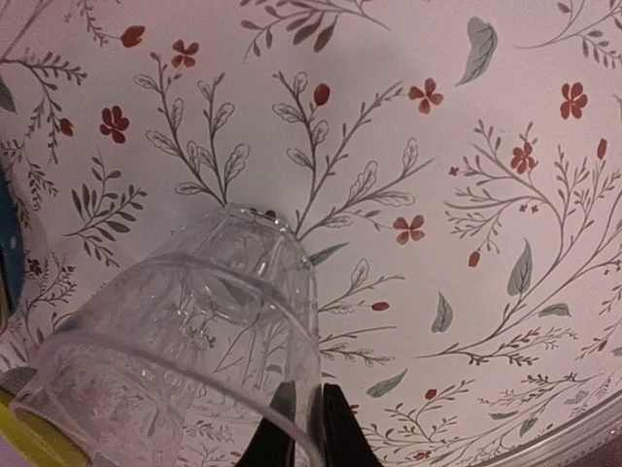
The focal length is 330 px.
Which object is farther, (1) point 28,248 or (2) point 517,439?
(2) point 517,439

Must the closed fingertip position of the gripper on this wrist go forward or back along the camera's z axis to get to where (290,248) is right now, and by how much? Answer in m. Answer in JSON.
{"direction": "forward", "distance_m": 0.047}

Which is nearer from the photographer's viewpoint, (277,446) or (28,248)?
(277,446)

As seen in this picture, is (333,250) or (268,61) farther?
(333,250)

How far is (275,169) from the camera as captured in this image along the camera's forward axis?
12.7 centimetres

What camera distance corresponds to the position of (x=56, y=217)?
14.8 centimetres

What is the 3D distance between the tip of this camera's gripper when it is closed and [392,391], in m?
0.112

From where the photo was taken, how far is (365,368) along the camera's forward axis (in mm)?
173

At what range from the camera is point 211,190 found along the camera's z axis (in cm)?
13.3

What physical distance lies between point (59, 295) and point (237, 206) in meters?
0.152

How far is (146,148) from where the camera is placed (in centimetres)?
12.7

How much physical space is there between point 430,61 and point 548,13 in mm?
58

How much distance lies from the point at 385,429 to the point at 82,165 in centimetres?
24.9

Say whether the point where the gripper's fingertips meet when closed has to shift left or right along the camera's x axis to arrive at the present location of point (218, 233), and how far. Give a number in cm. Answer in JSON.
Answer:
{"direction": "left", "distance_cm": 3.9}

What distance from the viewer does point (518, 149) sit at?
113mm

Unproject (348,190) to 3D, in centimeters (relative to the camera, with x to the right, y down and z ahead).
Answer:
(1.6, -1.5, 12.9)

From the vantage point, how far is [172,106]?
119 millimetres

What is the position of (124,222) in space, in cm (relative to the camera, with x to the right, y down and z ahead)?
(-8.9, -0.3, 14.5)

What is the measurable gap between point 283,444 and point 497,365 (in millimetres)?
163

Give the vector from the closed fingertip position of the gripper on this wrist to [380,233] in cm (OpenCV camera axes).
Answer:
(3.0, -5.0, 4.2)

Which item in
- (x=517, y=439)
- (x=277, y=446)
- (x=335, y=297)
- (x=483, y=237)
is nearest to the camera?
(x=277, y=446)

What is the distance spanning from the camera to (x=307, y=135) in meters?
0.120

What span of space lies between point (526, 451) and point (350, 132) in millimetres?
338

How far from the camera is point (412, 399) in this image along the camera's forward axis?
0.604 feet

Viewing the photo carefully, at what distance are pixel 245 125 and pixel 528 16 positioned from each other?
120 mm

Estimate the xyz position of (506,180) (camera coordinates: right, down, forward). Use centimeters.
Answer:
(8.2, -2.0, 12.0)

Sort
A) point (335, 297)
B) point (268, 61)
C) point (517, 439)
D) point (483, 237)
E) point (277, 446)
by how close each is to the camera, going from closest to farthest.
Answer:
1. point (277, 446)
2. point (268, 61)
3. point (483, 237)
4. point (335, 297)
5. point (517, 439)
